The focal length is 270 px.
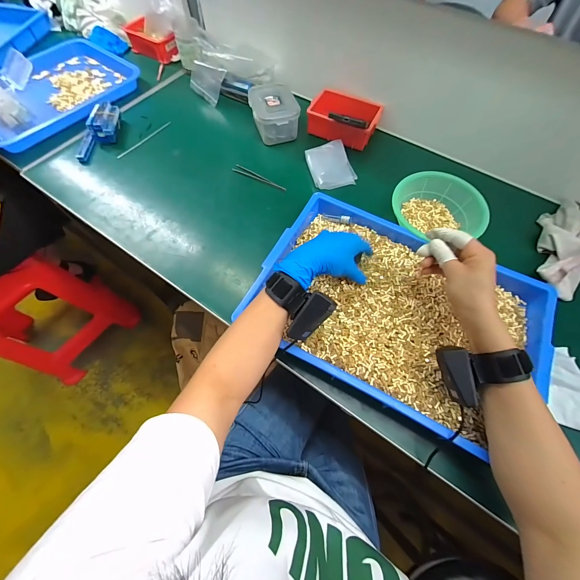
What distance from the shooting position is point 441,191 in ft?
1.752

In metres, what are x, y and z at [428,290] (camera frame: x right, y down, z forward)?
(0.221, 0.001, 0.432)

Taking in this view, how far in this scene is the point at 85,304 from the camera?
1080mm

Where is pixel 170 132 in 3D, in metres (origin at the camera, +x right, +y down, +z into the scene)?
(-0.285, -0.375, 0.643)

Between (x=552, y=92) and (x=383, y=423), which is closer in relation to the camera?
(x=383, y=423)

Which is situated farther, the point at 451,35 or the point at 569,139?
the point at 451,35

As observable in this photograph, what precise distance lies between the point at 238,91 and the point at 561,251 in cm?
75.8

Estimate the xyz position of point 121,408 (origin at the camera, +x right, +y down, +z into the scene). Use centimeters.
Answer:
(-69.4, 49.0, 111.6)

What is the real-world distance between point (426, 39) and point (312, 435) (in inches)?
47.02

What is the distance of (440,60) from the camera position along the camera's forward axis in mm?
857

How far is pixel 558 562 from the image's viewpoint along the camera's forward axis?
0.253 metres

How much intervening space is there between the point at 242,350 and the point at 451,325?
31.1 cm

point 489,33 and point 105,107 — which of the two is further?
point 489,33

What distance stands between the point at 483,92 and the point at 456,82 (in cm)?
9.9

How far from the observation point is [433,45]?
2.792 feet

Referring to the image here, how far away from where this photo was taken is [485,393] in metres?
0.326

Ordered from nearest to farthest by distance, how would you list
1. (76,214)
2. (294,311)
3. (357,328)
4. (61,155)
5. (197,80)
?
(294,311) < (357,328) < (76,214) < (61,155) < (197,80)

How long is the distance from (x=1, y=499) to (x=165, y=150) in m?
1.435

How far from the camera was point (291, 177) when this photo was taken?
0.597 metres

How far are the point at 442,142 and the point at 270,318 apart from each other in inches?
39.15

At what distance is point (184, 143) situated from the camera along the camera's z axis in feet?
2.065

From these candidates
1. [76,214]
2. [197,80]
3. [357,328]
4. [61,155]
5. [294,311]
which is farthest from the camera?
[197,80]

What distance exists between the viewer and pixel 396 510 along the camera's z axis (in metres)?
0.859
